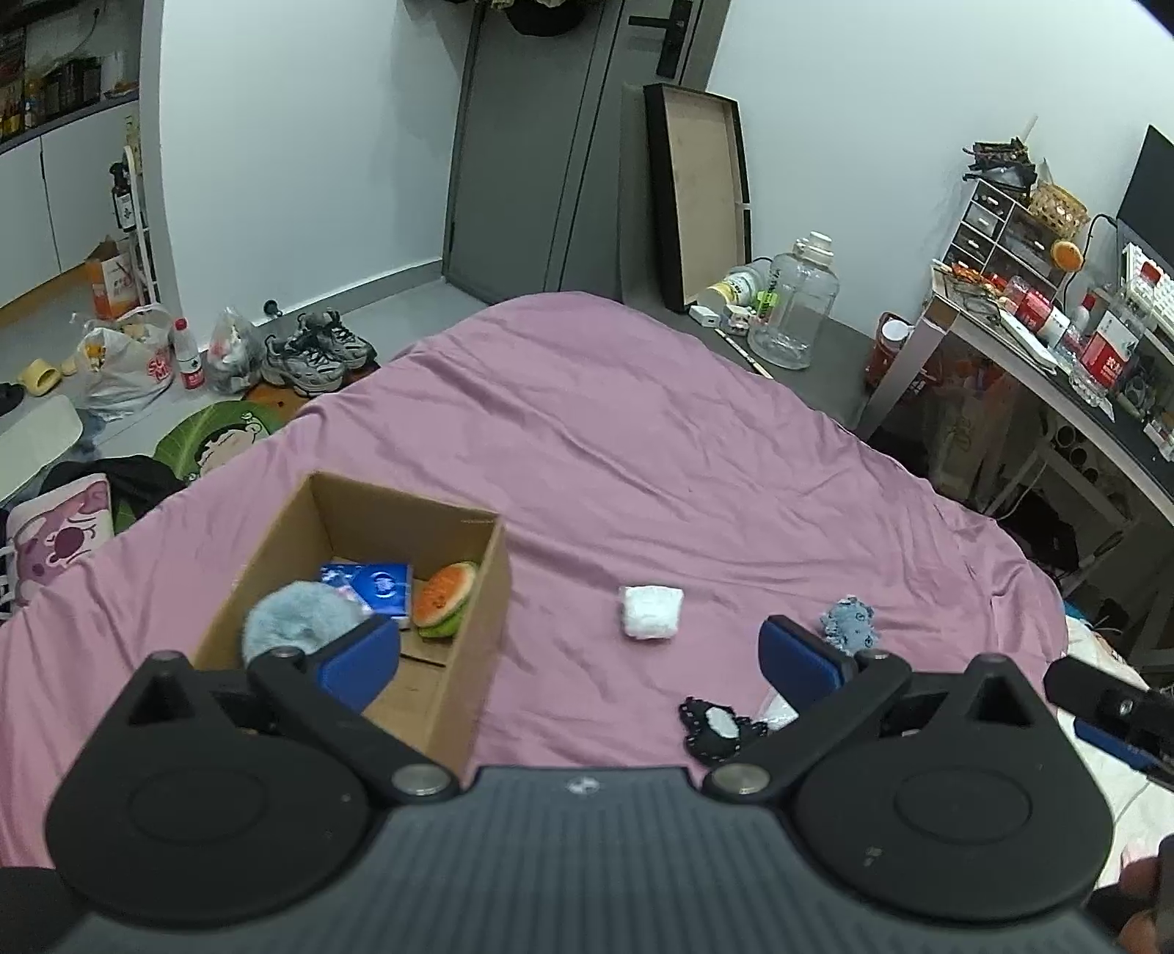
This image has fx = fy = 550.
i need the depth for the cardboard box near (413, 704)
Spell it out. Thirty-four centimetres
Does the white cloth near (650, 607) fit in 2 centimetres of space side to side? No
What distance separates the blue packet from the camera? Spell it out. Thirty-eight centimetres
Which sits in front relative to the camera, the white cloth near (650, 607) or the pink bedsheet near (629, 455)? The white cloth
